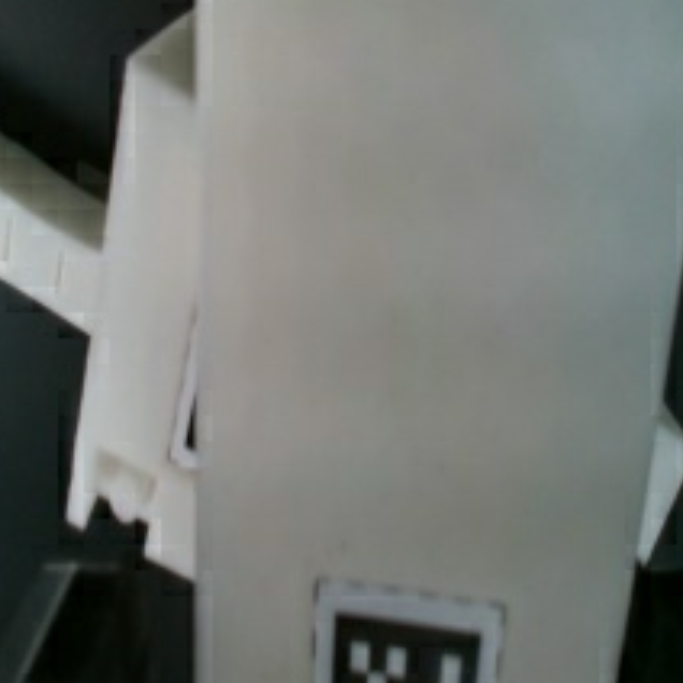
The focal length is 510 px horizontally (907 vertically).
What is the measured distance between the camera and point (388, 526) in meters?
0.071

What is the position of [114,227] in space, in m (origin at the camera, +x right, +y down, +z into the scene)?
(-0.045, -0.013, 0.101)

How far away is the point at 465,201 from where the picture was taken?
6.2 cm

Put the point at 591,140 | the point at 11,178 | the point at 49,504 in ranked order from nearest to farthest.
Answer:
the point at 591,140 < the point at 11,178 < the point at 49,504

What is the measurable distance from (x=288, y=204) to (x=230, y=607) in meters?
0.030

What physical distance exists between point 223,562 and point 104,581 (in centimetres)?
2.5

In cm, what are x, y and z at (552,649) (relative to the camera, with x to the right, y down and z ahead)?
(3.1, 2.5, 7.4)

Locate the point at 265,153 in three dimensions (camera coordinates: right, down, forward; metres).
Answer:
(-0.009, -0.013, 0.061)

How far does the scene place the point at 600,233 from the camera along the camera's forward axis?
62mm

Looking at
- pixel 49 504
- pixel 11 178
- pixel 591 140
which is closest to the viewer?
pixel 591 140

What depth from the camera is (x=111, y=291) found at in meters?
0.103

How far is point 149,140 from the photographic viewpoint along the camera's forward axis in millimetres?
96

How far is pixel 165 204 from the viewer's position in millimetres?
99

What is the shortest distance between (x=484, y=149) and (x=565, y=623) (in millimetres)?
40

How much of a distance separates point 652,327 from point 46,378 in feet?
0.830

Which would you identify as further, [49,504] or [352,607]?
[49,504]

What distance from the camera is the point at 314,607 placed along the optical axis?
0.240ft

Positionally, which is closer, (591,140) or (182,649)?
(591,140)

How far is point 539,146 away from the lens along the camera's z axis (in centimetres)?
6.0

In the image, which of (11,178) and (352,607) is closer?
(352,607)

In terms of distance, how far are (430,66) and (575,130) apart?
0.018m

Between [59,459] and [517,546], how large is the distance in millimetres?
246

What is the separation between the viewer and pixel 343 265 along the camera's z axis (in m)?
0.064
